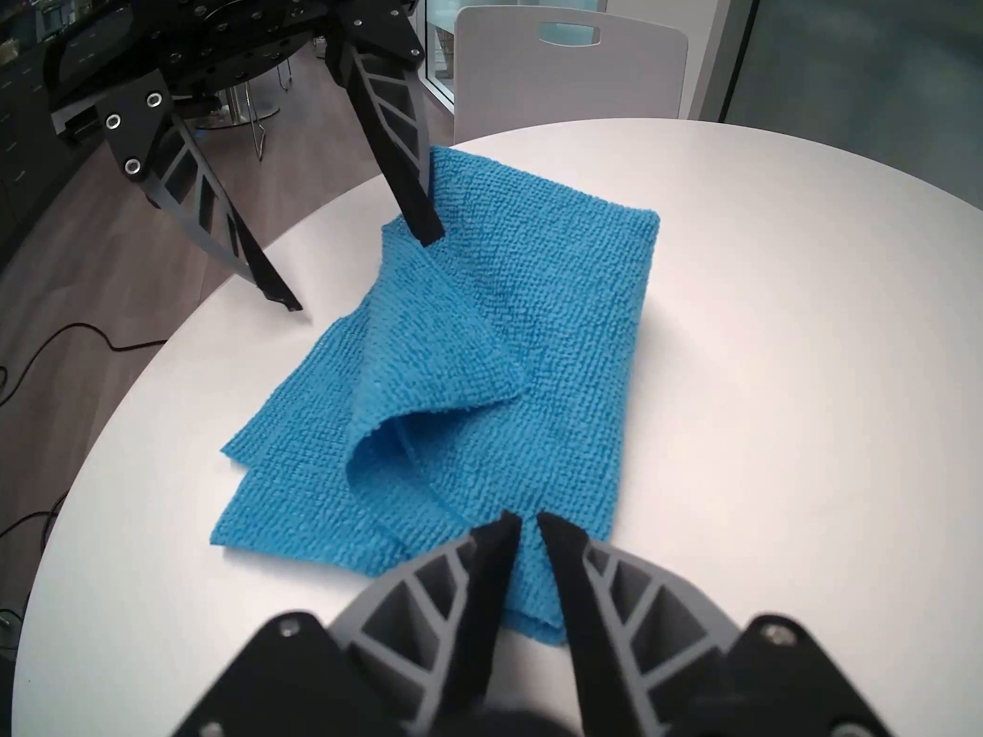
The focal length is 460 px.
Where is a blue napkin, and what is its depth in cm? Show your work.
Position in the image: (523, 326)
Edges: (316, 341), (624, 433)
Apparent size = sqrt((624 - 316)^2 + (433 - 341)^2) = 321 px
True size ≈ 11.0 cm
Distance = focal length * true size / apparent size = 460 * 11.0 / 321 = 15.8 cm
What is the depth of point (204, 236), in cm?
14.3
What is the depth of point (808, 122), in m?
0.812
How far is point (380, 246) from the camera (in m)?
0.211
